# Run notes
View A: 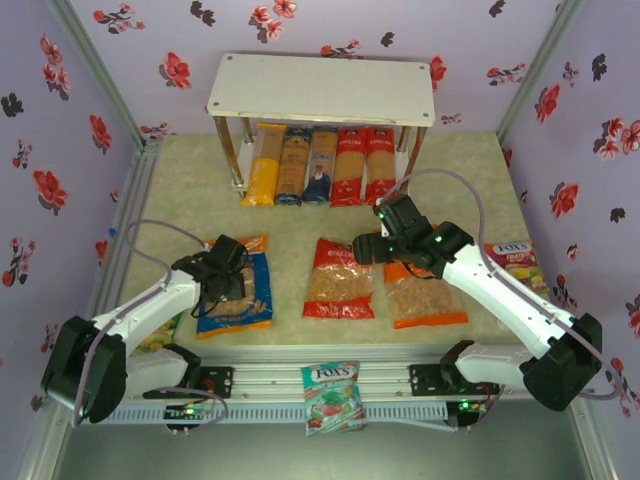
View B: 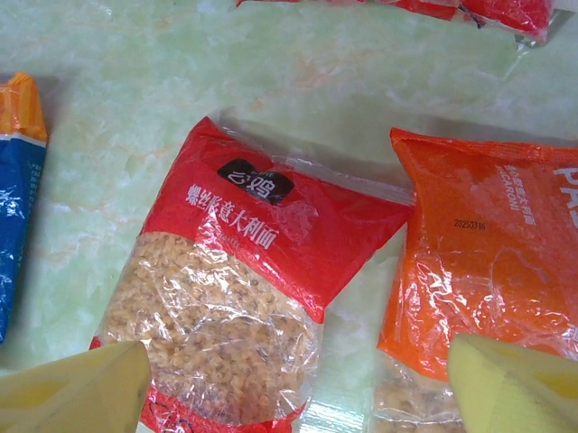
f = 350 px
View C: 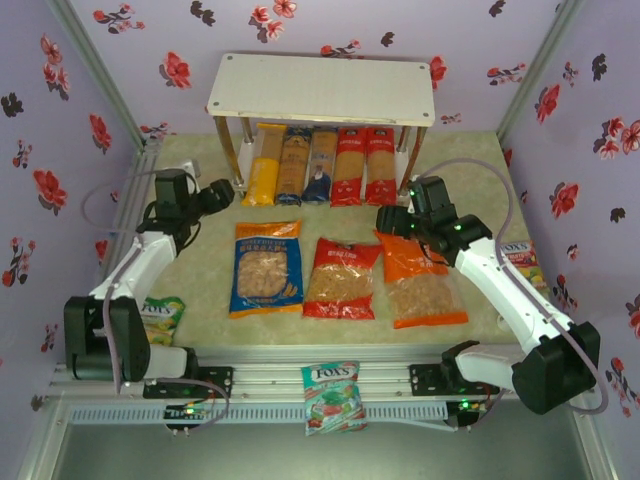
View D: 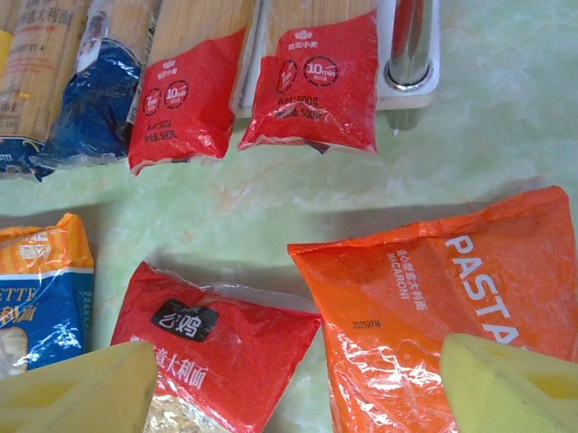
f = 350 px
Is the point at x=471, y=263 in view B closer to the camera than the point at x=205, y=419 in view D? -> Yes.
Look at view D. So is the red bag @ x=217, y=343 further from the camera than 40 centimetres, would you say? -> No.
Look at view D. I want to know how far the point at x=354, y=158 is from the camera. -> 29.8 centimetres.
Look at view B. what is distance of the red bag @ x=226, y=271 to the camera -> 23.0 centimetres.
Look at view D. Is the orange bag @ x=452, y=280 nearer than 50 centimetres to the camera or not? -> Yes.
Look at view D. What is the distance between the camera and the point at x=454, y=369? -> 8.6 centimetres.
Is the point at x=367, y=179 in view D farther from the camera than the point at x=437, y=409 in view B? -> Yes.
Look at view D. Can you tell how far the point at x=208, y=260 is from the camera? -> 31.0 centimetres.
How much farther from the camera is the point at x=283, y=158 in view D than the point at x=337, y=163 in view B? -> 4.3 centimetres.
